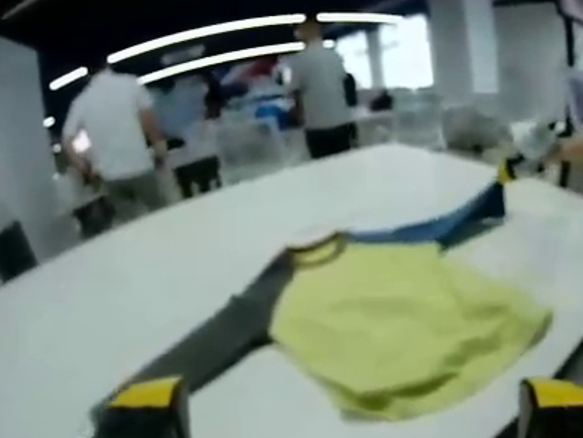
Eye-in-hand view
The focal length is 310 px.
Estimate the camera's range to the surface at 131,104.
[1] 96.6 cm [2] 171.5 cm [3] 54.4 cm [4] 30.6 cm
2

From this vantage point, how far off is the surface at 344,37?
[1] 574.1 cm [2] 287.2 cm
1

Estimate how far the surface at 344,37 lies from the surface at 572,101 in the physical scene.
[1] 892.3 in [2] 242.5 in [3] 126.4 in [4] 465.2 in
2

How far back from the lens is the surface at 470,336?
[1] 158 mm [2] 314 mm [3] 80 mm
2

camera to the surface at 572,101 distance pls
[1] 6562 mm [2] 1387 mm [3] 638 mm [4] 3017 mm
3

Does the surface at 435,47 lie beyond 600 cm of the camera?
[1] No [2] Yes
1

